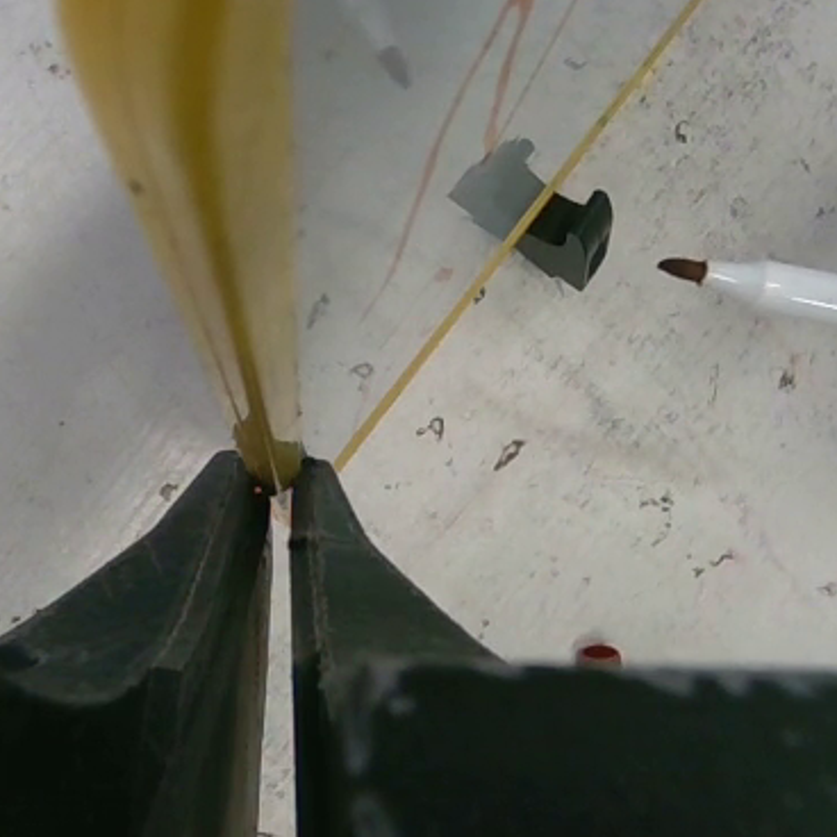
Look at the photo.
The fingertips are 8.8 centimeters off the work surface.
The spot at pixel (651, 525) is 0.0 centimeters above the work surface.
